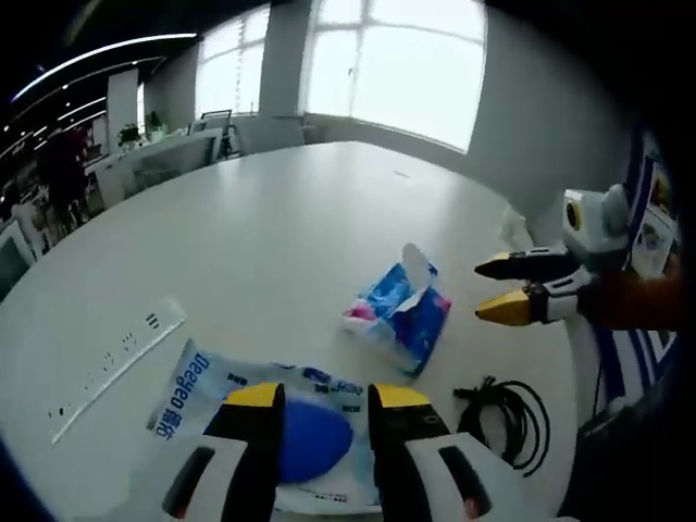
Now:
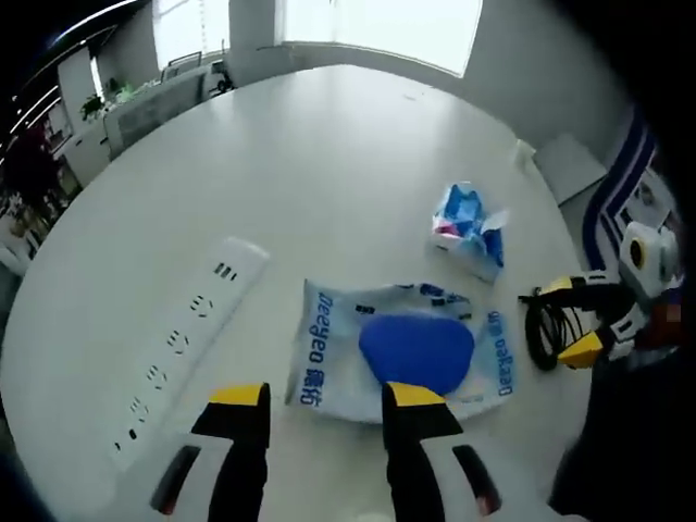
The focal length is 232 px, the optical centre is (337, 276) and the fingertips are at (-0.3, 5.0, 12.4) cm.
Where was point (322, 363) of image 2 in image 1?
[182, 409]
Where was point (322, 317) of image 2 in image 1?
[191, 372]
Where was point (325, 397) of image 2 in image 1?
[176, 436]
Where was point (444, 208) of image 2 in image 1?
[372, 289]
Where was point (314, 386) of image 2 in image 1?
[171, 424]
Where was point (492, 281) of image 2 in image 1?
[415, 373]
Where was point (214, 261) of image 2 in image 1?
[148, 312]
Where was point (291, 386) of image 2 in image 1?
[153, 418]
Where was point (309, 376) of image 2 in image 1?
[167, 414]
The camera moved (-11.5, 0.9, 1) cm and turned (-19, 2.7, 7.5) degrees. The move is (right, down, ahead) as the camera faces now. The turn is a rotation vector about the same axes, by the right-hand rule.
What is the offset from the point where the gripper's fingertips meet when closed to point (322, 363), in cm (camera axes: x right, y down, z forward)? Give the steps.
Match in image 1: (182, 409)
Lens distortion: too large to triangulate
Depth ~ 16.5 cm
Right of the camera ~ -1.1 cm
Down from the camera ~ 6.5 cm
From the fingertips = (right, down, depth) - fingertips = (-1.1, 6.5, 16.5) - (-0.3, 5.0, 12.4) = (-0.8, 1.5, 4.1) cm
Between the fingers? no
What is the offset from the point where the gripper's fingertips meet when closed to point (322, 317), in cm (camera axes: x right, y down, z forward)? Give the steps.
Match in image 1: (191, 372)
Lens distortion: too large to triangulate
Depth ~ 18.0 cm
Right of the camera = (x - centre x) * depth / focal length = (322 - 337) * 18.0 / 232 = -1.2 cm
Down from the camera = (y - centre y) * depth / focal length = (317 - 276) * 18.0 / 232 = 3.2 cm
From the fingertips = (right, down, depth) - fingertips = (-1.2, 3.2, 18.0) - (-0.3, 5.0, 12.4) = (-0.9, -1.8, 5.6) cm
Between the fingers? no
